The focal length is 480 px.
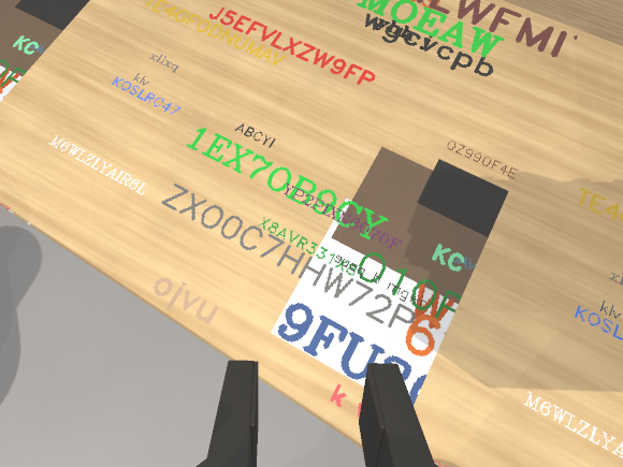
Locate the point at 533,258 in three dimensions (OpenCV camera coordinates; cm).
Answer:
(12.0, 1.3, 27.6)

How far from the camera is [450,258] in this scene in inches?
10.74

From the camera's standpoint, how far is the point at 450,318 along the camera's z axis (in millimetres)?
262

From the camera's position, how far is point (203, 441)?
9.12 inches

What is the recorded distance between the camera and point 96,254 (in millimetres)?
260

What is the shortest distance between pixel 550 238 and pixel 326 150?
5.29 inches

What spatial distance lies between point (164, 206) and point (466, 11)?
238mm

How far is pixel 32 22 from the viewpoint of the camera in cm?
31.0

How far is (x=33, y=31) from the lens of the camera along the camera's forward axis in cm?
30.7

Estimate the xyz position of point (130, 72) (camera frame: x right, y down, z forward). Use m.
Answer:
(-0.118, -0.105, 0.301)

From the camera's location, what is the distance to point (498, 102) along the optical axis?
0.31 m

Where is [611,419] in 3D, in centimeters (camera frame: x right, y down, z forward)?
(14.5, 9.0, 25.1)

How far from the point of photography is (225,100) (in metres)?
0.30

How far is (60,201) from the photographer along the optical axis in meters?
0.27
